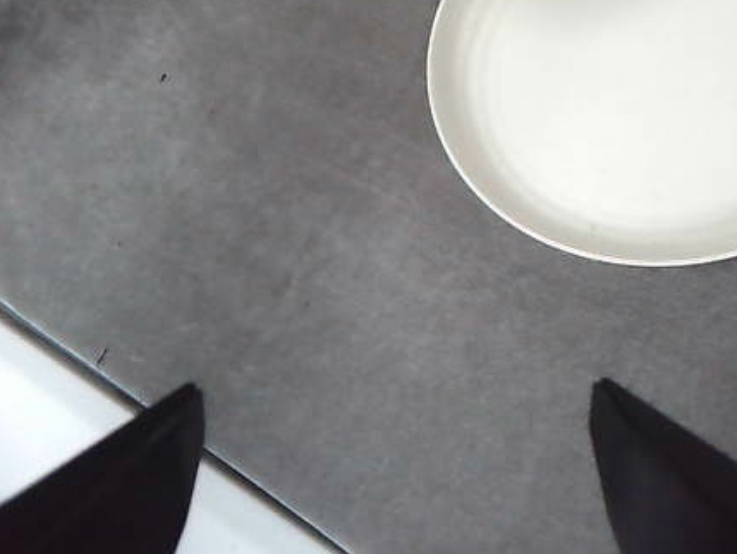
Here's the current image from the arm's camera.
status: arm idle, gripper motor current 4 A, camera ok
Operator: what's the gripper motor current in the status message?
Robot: the gripper motor current is 4 A.
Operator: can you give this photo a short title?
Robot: white dish on a grey surface
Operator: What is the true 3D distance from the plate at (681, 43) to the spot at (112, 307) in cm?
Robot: 31.6
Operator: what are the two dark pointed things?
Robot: they look like the fingers of a gripper.
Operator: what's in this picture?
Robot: a round white dish sits on a mottled grey surface, with two dark gripper fingers poking in from the bottom corners.
